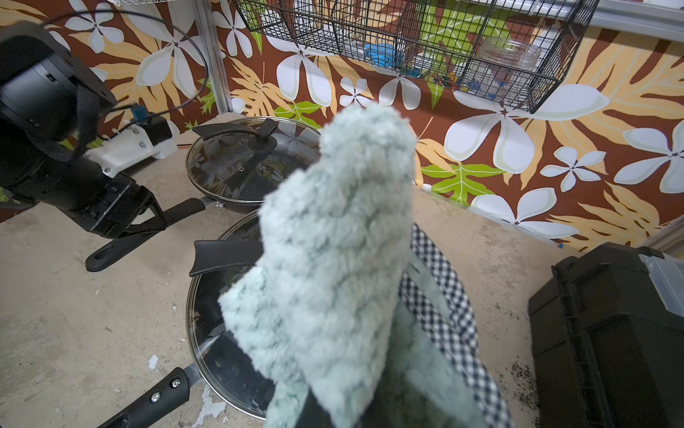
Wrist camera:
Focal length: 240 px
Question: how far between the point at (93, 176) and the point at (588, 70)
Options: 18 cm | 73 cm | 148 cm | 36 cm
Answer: 73 cm

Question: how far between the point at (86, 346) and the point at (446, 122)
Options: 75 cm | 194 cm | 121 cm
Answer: 75 cm

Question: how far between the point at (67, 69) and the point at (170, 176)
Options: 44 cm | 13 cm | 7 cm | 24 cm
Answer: 44 cm

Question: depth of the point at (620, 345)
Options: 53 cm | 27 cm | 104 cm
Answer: 27 cm

